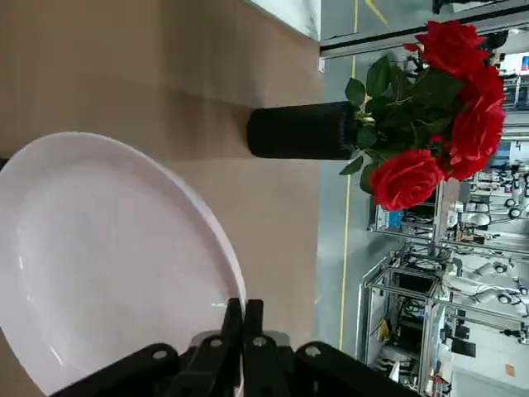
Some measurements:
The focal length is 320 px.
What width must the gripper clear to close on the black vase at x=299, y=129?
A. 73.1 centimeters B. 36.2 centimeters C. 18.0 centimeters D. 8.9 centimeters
D
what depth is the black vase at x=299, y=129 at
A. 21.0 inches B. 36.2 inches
A
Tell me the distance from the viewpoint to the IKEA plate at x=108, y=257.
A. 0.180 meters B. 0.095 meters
A
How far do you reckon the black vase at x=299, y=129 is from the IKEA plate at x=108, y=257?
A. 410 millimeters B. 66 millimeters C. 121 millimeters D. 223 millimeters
A
